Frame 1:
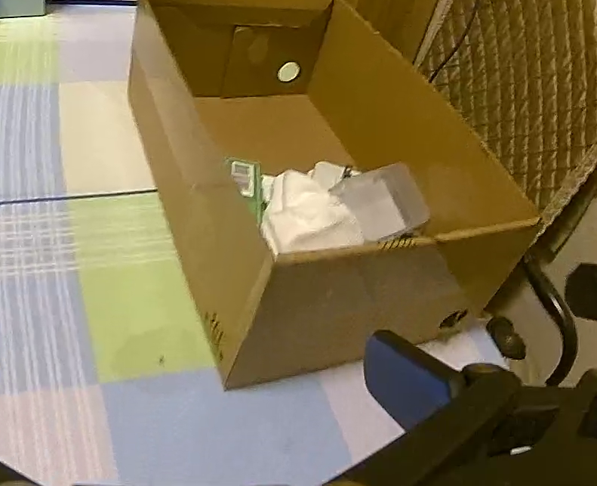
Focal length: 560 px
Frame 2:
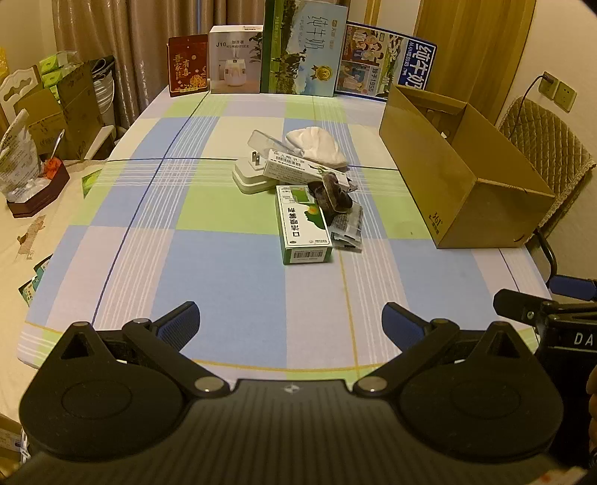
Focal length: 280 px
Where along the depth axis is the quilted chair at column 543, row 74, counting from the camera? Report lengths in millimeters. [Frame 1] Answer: 816 mm.
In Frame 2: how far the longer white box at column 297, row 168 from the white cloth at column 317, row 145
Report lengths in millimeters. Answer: 95 mm.
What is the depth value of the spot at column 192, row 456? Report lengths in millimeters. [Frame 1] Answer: 324 mm.
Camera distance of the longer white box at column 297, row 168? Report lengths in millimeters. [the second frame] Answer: 387 mm.
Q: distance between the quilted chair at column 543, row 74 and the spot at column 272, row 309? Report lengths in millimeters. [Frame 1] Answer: 721 mm.
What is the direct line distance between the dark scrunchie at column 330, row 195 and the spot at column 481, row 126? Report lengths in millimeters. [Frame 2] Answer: 442 mm.
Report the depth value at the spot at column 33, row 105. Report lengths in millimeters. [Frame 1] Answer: 502 mm.
